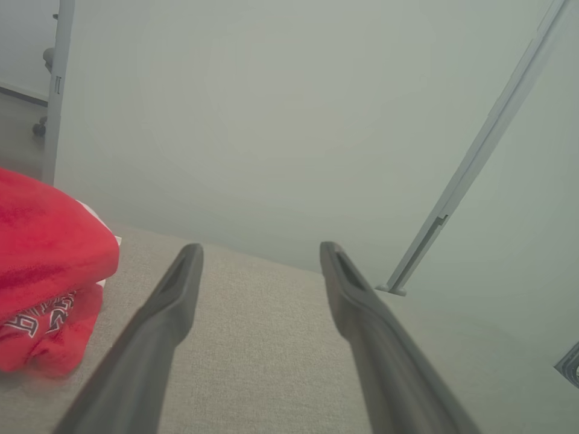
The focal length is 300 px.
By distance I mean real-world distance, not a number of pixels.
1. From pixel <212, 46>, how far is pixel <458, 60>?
The Euclidean distance from pixel <212, 46> to pixel <458, 60> measures 536 millimeters.
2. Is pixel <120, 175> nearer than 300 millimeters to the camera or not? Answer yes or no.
No
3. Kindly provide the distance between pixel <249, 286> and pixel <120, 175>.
The actual distance between pixel <249, 286> and pixel <120, 175> is close to 482 millimeters.
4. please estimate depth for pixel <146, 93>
Measured from the camera, pixel <146, 93> is 616 millimeters away.
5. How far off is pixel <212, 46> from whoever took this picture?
The range from the camera to pixel <212, 46> is 602 millimeters.
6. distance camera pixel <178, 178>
The distance between the lens and pixel <178, 178> is 695 millimeters.
